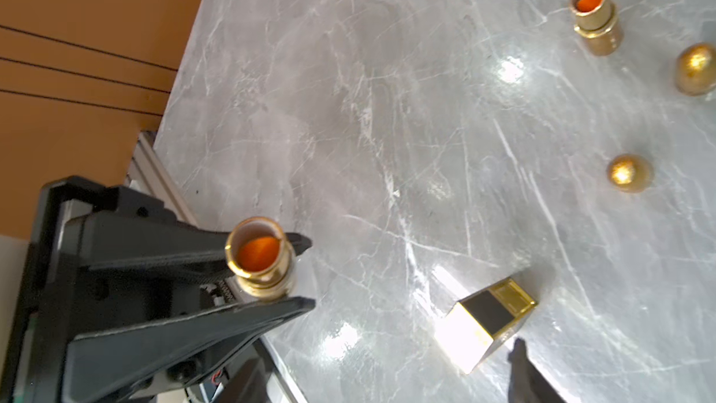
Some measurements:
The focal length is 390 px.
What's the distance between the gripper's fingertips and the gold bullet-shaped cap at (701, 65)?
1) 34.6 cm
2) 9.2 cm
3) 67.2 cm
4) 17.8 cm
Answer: 4
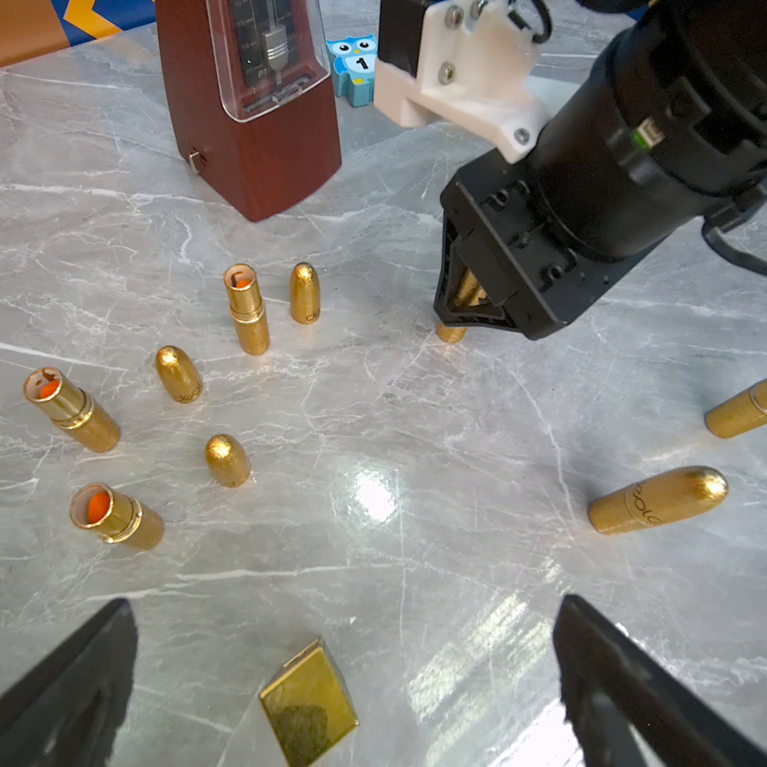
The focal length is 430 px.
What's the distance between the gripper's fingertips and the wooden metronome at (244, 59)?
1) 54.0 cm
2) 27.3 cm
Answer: 2
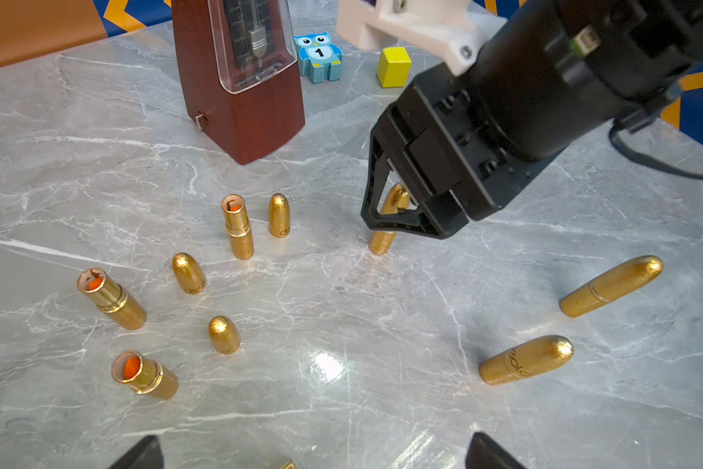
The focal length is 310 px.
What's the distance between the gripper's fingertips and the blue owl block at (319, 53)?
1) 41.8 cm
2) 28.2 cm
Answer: 1
